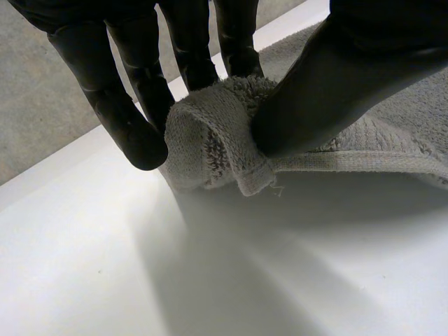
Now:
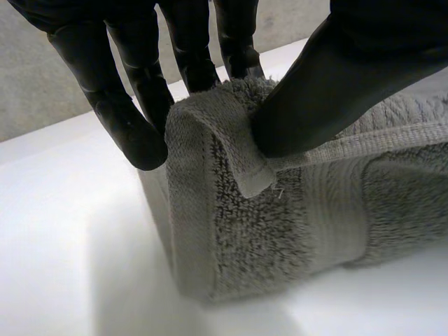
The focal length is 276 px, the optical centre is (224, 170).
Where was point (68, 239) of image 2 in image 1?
[79, 287]
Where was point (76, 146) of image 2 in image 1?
[80, 172]
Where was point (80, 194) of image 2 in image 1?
[88, 228]
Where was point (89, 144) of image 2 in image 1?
[93, 167]
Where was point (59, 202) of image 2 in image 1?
[67, 241]
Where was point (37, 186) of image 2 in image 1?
[44, 225]
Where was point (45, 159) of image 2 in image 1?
[51, 192]
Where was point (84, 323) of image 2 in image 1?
out of view
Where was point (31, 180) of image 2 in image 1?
[38, 219]
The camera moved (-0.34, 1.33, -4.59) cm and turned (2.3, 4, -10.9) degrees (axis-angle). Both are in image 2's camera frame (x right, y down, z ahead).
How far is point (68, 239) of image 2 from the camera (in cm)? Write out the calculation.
Match in image 1: (79, 287)
Lens distortion: small
With the camera's turn undone = (79, 287) rotated by (-2.3, -4, 10.9) degrees = (29, 272)
Disparity in x = 29 − 68 = -39 px
Pixels from centre = 29 − 224 = -195 px
Depth = (focal length × move right − pixels from centre × move ahead) / disparity = (276 × (-0.34) − (-195) × (-4.59)) / (-39) = (-93.84 − 895.05) / (-39) = -988.89 / (-39) = 25.4 cm
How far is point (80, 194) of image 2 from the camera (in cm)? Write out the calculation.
Match in image 1: (88, 228)
Lens distortion: small
With the camera's turn undone = (88, 228) rotated by (-2.3, -4, 10.9) degrees = (52, 212)
Disparity in x = 52 − 80 = -28 px
Pixels from centre = 52 − 224 = -172 px
Depth = (focal length × move right − pixels from centre × move ahead) / disparity = (276 × (-0.34) − (-172) × (-4.59)) / (-28) = (-93.84 − 789.48) / (-28) = -883.32 / (-28) = 31.5 cm
